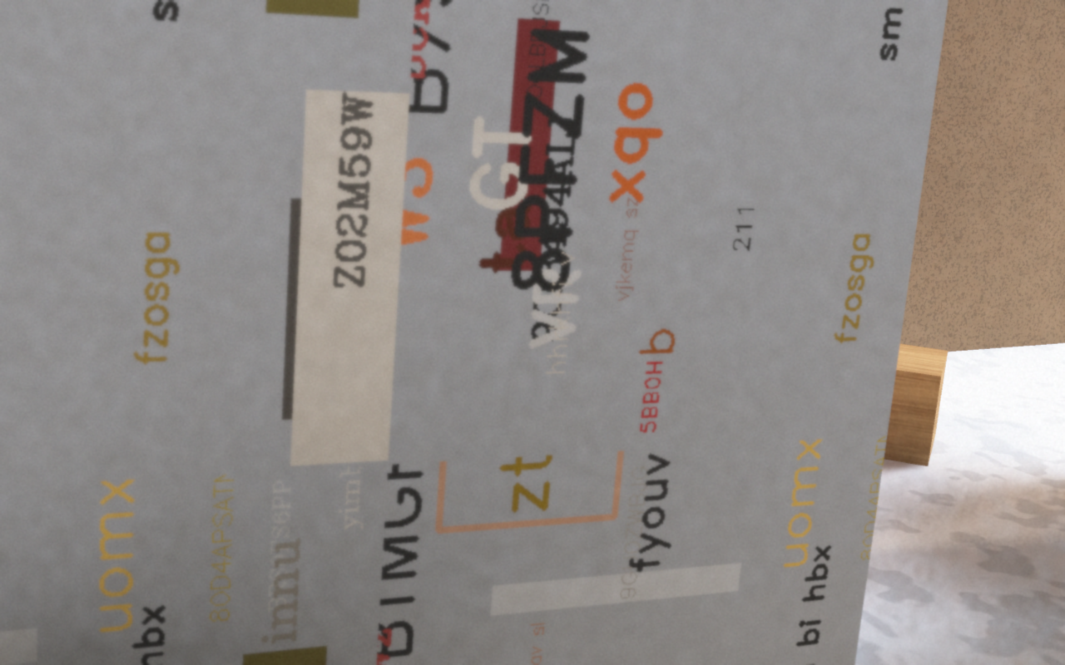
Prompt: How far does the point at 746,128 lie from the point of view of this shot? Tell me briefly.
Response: The point at 746,128 is at a depth of 0.183 m.

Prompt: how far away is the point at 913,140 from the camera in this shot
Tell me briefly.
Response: Relative to the camera, the point at 913,140 sits at a depth of 0.192 m.

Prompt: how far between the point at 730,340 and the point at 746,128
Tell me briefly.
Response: Measured in 3D, the distance from the point at 730,340 to the point at 746,128 is 0.026 m.

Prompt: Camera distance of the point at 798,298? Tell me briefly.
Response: The estimated depth of the point at 798,298 from the camera is 0.192 m.

